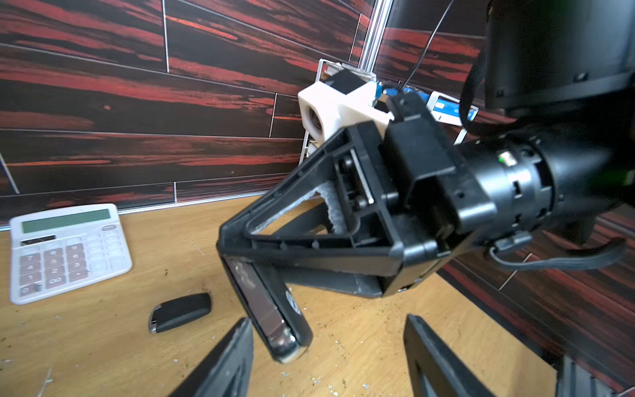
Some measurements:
**Question:** Estimate the straight-line distance from the gripper tips to the black car key at (275, 309). In mm, please.
**Answer:** 23 mm

